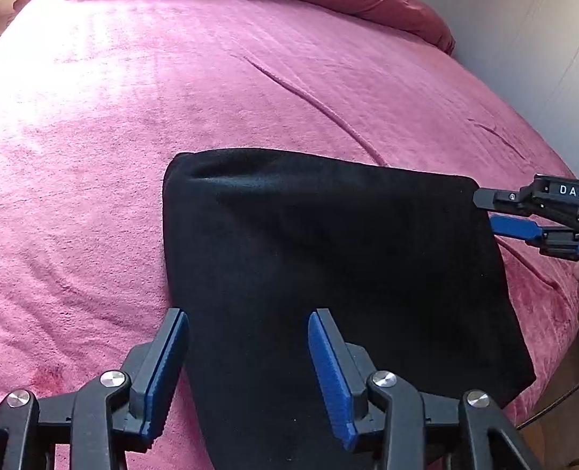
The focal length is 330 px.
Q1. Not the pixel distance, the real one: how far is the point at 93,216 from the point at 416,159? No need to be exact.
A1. I'd say 414 mm.

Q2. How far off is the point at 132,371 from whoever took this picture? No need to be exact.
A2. It's 76 mm away.

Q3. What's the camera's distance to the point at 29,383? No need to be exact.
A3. I'd say 153 mm.

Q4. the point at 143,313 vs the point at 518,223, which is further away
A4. My answer is the point at 518,223.

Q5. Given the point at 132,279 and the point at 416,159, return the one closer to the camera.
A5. The point at 132,279 is closer.

